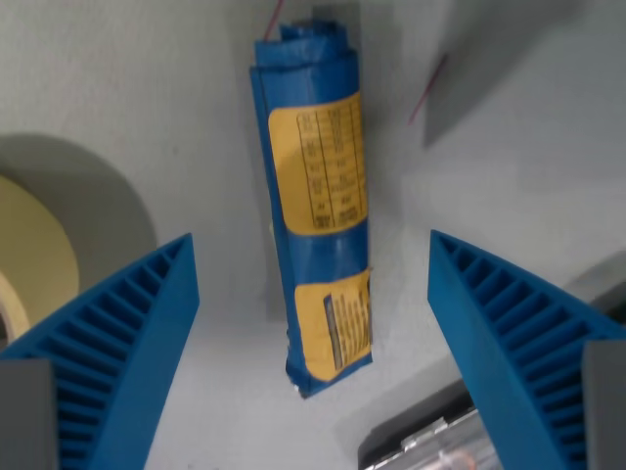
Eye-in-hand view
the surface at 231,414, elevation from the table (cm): 0.0
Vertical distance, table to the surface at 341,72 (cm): 2.9
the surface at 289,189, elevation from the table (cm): 2.9
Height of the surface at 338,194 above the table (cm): 3.0
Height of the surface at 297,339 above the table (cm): 2.5
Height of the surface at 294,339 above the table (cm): 2.3
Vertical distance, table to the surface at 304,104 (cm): 3.1
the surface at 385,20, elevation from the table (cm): 0.0
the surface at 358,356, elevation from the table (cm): 2.0
